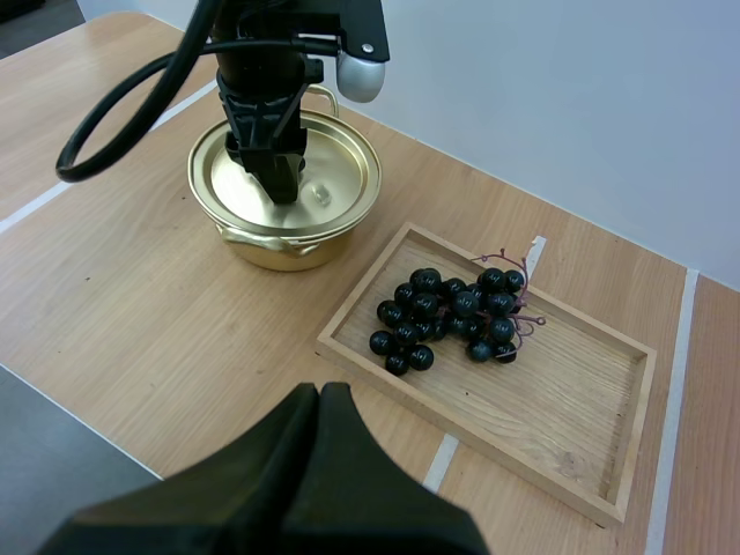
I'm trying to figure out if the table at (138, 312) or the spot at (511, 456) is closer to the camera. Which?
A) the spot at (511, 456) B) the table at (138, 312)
A
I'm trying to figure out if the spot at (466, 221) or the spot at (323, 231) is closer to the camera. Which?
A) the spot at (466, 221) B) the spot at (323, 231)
B
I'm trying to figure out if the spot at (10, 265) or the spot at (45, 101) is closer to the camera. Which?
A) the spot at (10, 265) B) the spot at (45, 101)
A
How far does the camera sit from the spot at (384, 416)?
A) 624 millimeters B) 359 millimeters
B
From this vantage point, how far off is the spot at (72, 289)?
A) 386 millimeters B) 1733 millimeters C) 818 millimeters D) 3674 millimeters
A
